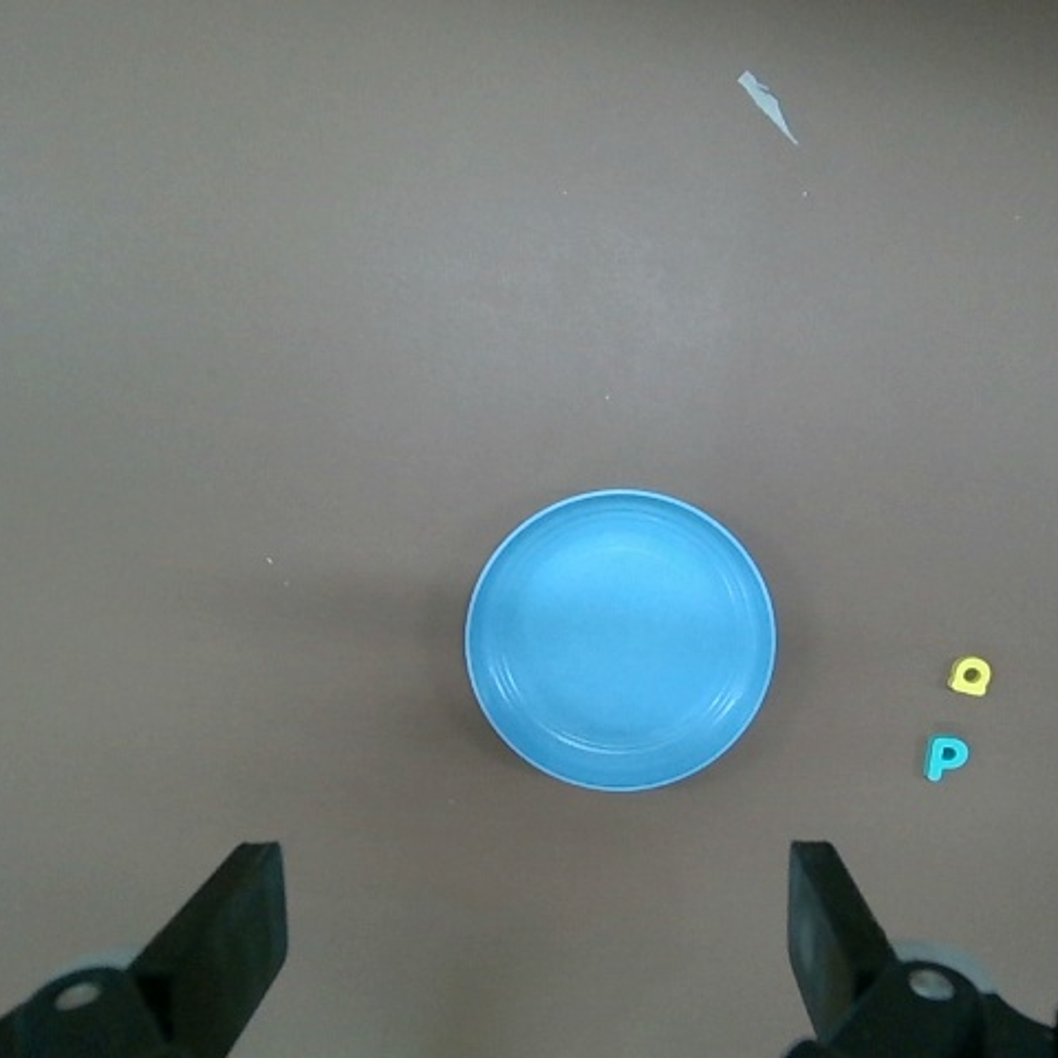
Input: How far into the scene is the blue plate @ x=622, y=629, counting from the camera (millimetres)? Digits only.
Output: 563
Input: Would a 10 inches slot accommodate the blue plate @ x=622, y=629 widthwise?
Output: Yes
